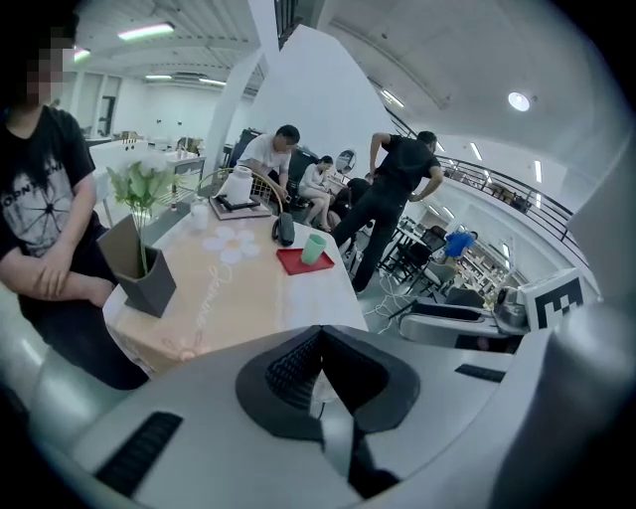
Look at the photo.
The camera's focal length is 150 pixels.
cup (x, y): (313, 249)
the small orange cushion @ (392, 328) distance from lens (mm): No small orange cushion in view.
